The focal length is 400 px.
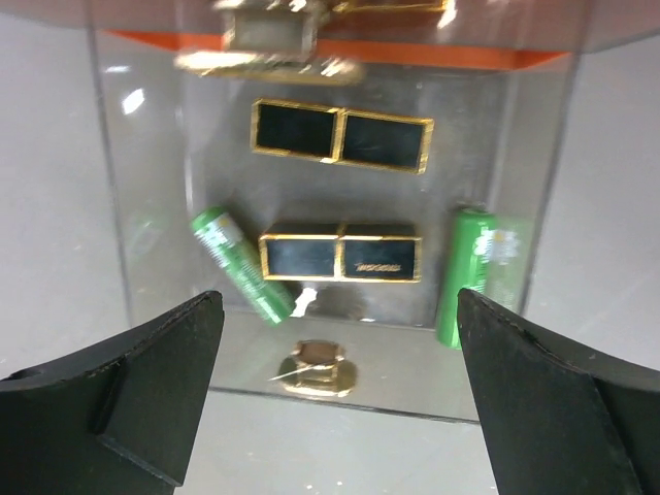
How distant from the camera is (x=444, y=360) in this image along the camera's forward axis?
0.744 ft

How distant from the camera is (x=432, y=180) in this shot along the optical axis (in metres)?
0.198

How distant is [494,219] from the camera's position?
7.10 inches

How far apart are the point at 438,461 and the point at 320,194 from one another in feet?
0.593

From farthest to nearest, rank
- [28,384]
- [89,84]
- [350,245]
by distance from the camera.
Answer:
[89,84] → [350,245] → [28,384]

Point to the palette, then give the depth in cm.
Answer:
(340,255), 18.7 cm

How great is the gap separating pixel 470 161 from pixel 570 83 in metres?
0.053

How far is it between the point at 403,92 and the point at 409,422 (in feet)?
0.614

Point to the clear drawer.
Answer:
[156,206]

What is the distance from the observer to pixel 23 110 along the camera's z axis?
0.215m

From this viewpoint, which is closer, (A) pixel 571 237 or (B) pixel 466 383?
(A) pixel 571 237

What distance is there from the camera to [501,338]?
10.6 centimetres

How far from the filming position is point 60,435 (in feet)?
0.214

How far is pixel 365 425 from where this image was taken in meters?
0.248

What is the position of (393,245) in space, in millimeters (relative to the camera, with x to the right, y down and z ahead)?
(26, -1, 182)

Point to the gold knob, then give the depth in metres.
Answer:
[317,370], 0.190 metres

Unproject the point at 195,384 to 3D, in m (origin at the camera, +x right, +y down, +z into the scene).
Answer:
(-0.043, 0.041, 0.122)

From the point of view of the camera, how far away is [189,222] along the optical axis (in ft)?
0.728

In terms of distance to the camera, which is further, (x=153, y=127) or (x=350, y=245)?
(x=153, y=127)

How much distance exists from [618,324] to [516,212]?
0.082 meters
